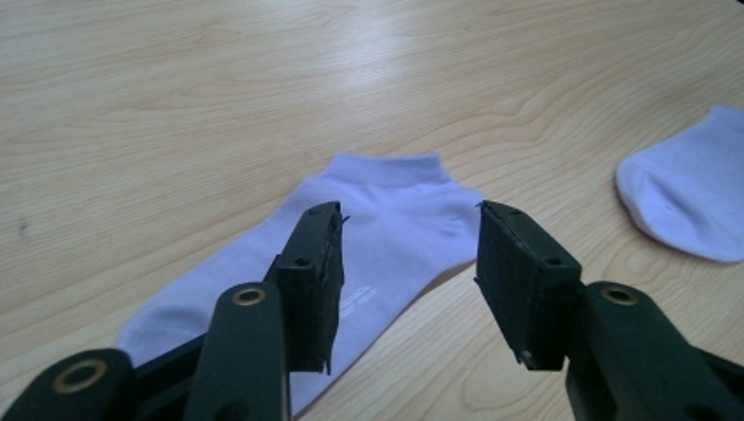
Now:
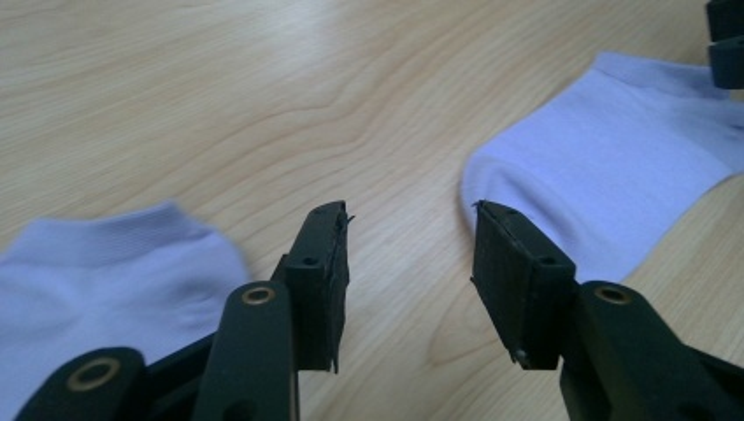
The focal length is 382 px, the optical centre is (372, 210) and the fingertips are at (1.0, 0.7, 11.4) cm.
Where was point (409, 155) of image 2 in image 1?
[575, 155]
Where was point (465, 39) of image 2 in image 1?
[608, 83]
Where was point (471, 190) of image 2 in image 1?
[626, 183]
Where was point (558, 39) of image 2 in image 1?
[678, 93]
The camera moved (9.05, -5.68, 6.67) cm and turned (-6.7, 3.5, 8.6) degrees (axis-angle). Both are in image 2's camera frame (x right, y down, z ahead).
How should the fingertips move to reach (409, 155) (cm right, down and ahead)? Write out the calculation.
In image 1: (575, 155)
Lens distortion: small
Corrected for the turn = (575, 155) rotated by (6.7, -3.5, -8.6) degrees = (538, 83)
Disparity in x = 538 - 409 = 129 px
Pixels from centre = 538 - 372 = 166 px
Depth = (focal length * move right - pixels from centre * move ahead) / disparity = (382 * 9.05 - 166 * 6.67) / 129 = (3457.1 - 1107.22) / 129 = 2349.88 / 129 = 18.2 cm
Right of the camera = (x - centre x) * depth / focal length = (409 - 372) * 18.2 / 382 = 1.8 cm
Down from the camera = (y - centre y) * depth / focal length = (155 - 210) * 18.2 / 382 = -2.6 cm
From the fingertips = (right, down, depth) - fingertips = (1.8, -2.6, 18.2) - (1.0, 0.7, 11.4) = (0.8, -3.3, 6.8) cm
Would the fingertips close on that exact spot? no
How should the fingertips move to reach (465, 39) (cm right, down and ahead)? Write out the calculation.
In image 1: (608, 83)
Lens distortion: small
Corrected for the turn = (608, 83) rotated by (6.7, -3.5, -8.6) degrees = (563, 3)
Disparity in x = 563 - 465 = 98 px
Pixels from centre = 563 - 372 = 191 px
Depth = (focal length * move right - pixels from centre * move ahead) / disparity = (382 * 9.05 - 191 * 6.67) / 98 = (3457.1 - 1273.97) / 98 = 2183.13 / 98 = 22.3 cm
Right of the camera = (x - centre x) * depth / focal length = (465 - 372) * 22.3 / 382 = 5.4 cm
Down from the camera = (y - centre y) * depth / focal length = (39 - 210) * 22.3 / 382 = -10.0 cm
From the fingertips = (right, down, depth) - fingertips = (5.4, -10.0, 22.3) - (1.0, 0.7, 11.4) = (4.4, -10.7, 10.9) cm
Would the fingertips close on that exact spot? no
